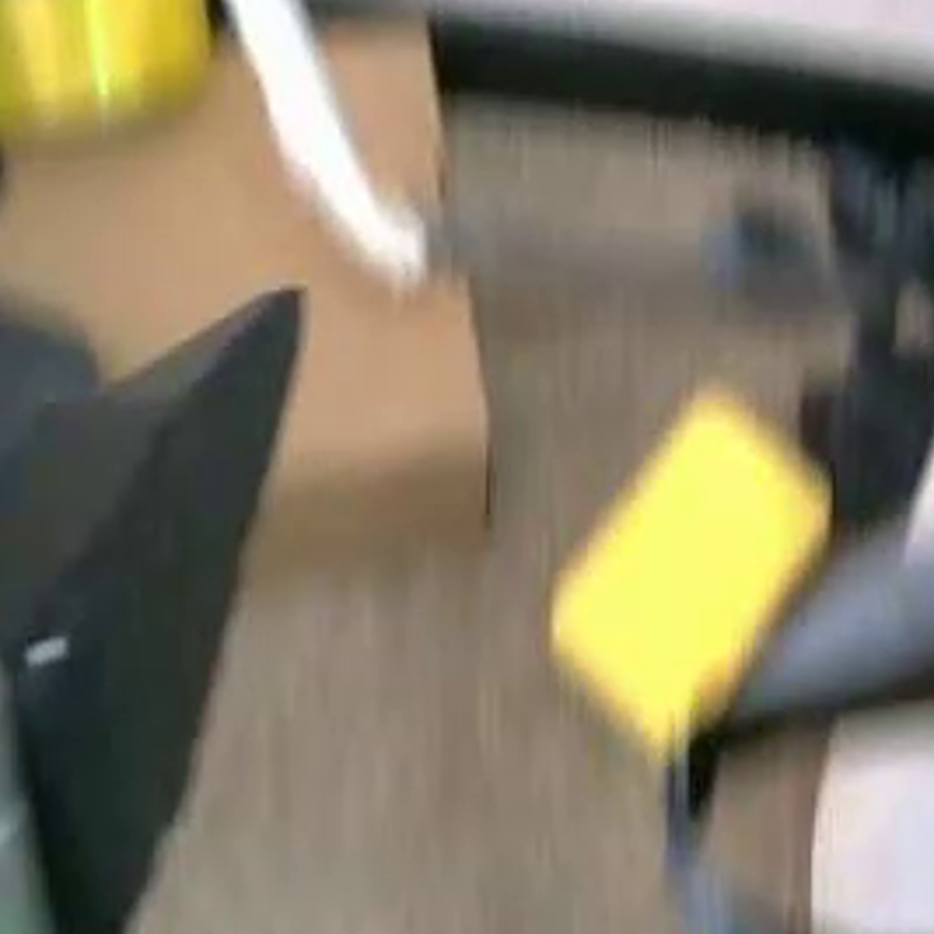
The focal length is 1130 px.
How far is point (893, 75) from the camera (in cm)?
56.6
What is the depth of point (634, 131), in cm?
58.6
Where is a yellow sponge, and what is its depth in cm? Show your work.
Pixel: (669, 599)
Endpoints: (594, 698), (786, 444)
Apparent span = sqrt((786 - 594)**2 + (698 - 444)**2) = 318 px
True span ~ 11.9 cm
Depth = focal length * true span / apparent span = 1130 * 11.9 / 318 = 42.3 cm
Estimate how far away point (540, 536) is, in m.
0.47
